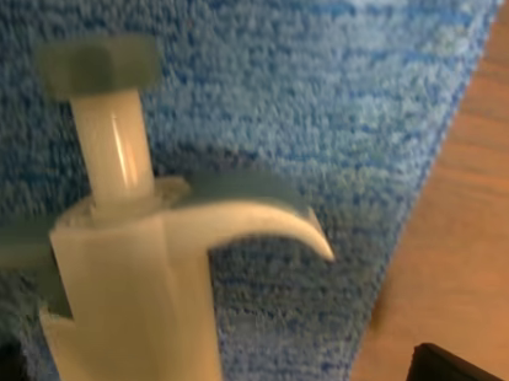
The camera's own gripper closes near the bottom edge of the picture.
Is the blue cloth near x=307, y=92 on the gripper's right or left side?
Right
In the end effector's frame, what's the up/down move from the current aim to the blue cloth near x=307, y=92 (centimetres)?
Up by 6.4 cm
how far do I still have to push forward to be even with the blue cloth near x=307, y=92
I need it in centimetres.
About 0.7 cm
